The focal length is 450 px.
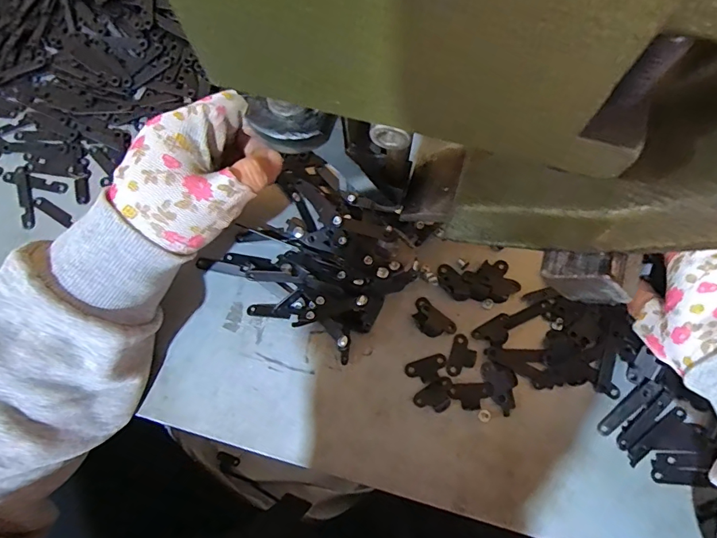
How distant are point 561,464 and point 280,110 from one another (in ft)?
0.92

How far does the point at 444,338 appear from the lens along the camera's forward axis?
0.32 m

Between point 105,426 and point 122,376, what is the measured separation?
39 millimetres

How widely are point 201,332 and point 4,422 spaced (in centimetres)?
11.5

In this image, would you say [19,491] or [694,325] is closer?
[694,325]

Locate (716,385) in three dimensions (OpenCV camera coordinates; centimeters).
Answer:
(18.0, 5.9, 22.5)

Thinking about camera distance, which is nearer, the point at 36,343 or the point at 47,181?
the point at 36,343

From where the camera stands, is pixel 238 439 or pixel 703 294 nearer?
pixel 703 294

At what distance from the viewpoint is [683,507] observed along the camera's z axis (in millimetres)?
283

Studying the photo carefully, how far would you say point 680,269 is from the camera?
0.25 meters

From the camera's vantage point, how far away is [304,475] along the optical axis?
565 millimetres

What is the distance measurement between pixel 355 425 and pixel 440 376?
0.07 metres

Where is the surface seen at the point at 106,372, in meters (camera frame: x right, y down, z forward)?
(-0.147, 0.060, 0.266)

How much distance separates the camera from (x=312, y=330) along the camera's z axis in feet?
1.05

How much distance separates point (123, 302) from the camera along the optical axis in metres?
0.26

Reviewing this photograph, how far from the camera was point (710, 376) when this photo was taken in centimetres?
22.7

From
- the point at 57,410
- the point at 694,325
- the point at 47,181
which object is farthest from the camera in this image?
the point at 47,181

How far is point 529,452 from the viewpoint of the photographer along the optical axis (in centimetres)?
29.4

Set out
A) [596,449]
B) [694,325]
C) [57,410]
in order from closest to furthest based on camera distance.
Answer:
[694,325] → [57,410] → [596,449]

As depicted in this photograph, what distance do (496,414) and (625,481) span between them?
0.293ft

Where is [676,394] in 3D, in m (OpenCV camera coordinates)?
(0.210, 0.083, 0.295)

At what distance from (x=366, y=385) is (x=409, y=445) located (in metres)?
0.05

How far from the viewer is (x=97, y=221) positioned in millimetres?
244
